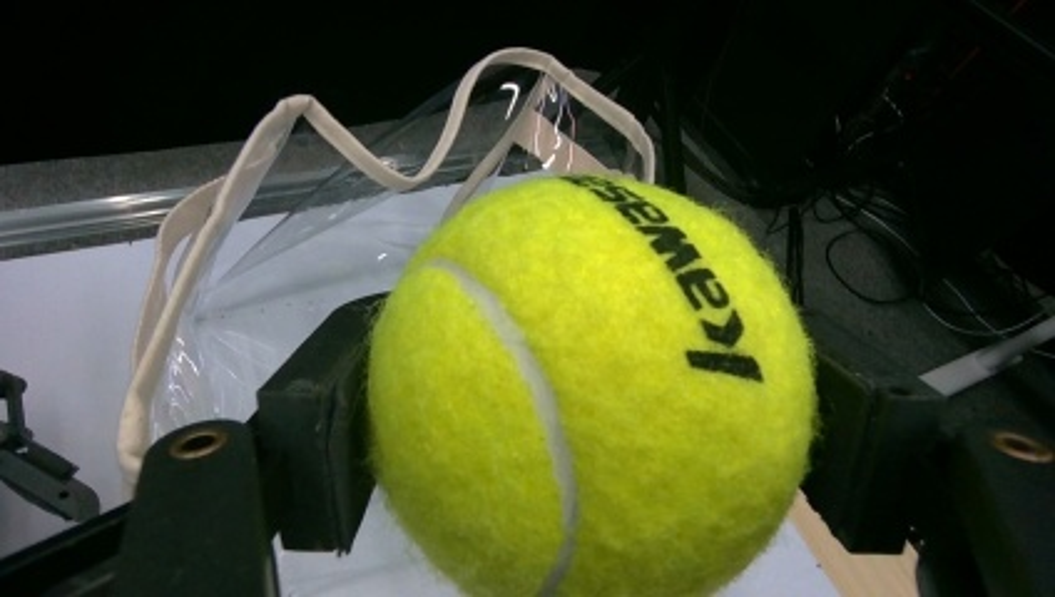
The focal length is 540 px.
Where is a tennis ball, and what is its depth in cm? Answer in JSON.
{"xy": [590, 399], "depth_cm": 5.7}
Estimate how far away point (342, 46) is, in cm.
117.5
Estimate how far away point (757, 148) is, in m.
1.53
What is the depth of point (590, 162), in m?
0.36
